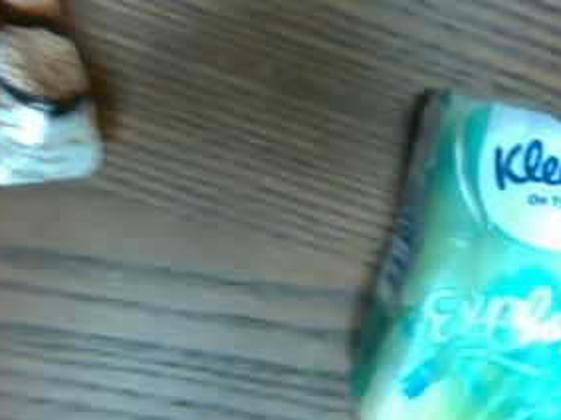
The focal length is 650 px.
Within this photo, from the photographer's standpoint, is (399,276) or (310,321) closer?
(399,276)

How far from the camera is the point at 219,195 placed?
154 millimetres

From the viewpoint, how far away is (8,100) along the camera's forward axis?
13.2 cm

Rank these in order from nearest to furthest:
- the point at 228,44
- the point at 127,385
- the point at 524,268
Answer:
the point at 524,268, the point at 228,44, the point at 127,385

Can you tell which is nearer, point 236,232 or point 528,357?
point 528,357

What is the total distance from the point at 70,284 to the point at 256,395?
0.182 ft

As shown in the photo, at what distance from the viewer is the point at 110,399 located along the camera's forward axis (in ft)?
0.56

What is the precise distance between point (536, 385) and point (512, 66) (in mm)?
69

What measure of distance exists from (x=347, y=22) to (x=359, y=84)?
0.53 inches

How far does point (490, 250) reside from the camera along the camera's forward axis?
12.4 centimetres

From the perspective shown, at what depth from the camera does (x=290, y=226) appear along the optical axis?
0.507 feet

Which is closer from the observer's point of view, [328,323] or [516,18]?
[516,18]

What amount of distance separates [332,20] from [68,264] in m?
0.09

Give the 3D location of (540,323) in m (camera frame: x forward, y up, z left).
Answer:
(0.127, -0.023, -0.052)

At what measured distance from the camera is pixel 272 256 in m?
0.16

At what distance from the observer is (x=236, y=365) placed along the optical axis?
0.541 ft

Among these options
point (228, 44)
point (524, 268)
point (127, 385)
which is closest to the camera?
point (524, 268)

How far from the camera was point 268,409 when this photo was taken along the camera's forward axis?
16.7 cm

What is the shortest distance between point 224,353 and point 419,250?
2.45 inches

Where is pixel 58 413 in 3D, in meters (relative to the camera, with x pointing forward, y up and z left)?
(0.171, -0.055, 0.060)

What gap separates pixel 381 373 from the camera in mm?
134

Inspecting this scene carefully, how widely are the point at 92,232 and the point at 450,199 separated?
0.09 meters

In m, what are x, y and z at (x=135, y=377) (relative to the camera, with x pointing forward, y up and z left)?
(0.167, -0.044, 0.038)
